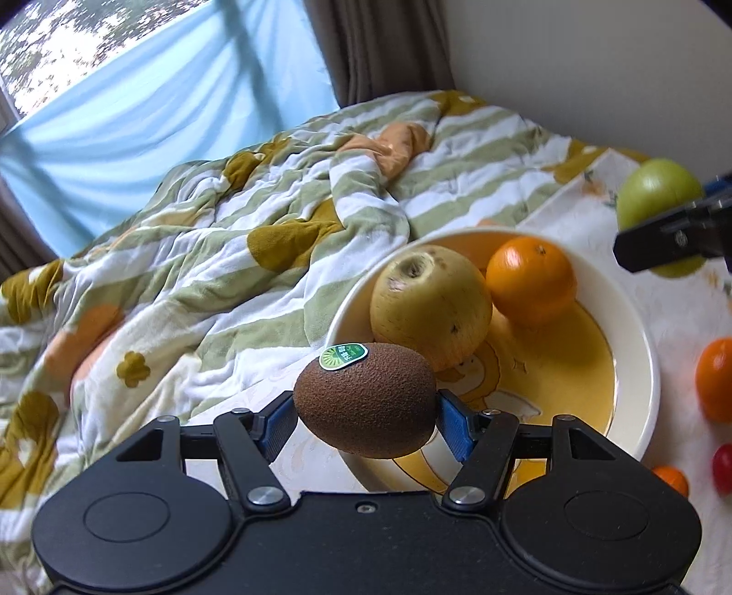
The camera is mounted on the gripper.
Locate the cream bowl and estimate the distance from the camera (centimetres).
column 641, row 366, 15 cm

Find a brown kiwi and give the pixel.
column 364, row 399

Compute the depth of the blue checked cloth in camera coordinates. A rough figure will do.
The camera can't see the blue checked cloth from here.

